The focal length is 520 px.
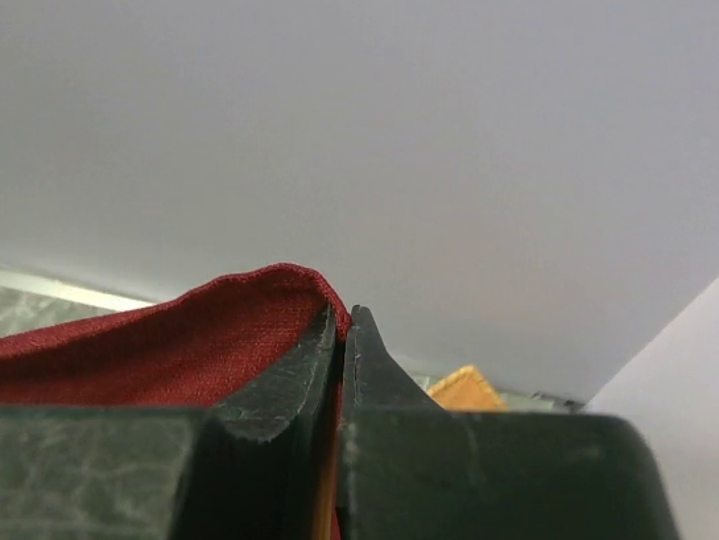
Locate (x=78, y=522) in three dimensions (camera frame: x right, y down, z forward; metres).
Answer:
(-0.016, 0.015, 0.030)

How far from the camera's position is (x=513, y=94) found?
0.37 meters

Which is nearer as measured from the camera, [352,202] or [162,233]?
[352,202]

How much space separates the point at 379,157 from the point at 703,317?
32.9 cm

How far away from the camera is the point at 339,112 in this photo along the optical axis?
40.7cm

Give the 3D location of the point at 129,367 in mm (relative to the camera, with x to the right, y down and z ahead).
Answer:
(-65, 28, 148)

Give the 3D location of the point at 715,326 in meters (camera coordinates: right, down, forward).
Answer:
(0.312, 0.050, 0.450)

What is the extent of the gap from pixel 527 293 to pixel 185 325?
444 mm

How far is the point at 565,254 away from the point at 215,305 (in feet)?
1.33

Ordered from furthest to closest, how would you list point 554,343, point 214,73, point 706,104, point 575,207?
point 554,343
point 575,207
point 214,73
point 706,104

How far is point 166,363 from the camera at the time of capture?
0.488ft

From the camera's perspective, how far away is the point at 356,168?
44.6 centimetres

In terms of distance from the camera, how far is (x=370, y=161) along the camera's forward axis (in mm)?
438

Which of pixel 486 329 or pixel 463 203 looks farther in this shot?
pixel 486 329

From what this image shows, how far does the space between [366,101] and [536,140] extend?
13.4 cm

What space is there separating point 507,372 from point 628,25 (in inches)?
17.22

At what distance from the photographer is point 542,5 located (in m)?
0.32

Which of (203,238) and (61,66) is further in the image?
(203,238)

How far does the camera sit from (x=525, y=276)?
512 mm

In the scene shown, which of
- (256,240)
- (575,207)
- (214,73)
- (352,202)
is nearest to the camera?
(214,73)

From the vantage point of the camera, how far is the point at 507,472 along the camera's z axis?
32mm

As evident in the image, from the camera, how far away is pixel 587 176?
40.9cm

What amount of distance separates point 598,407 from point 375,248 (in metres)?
0.35
